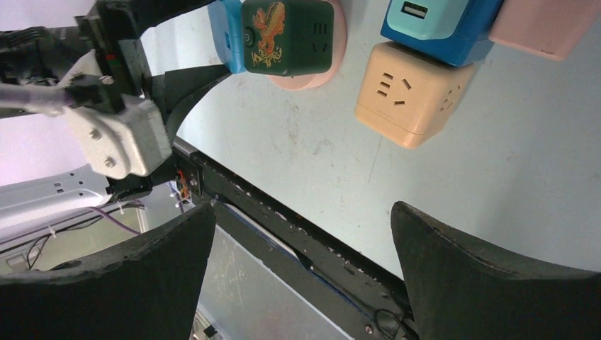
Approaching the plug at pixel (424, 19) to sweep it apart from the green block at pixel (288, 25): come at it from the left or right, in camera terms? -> Left
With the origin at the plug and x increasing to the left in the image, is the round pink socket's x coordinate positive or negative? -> Positive
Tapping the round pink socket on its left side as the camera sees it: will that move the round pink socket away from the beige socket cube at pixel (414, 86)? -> No
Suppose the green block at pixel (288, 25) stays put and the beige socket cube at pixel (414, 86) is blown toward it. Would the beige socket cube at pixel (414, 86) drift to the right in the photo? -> No
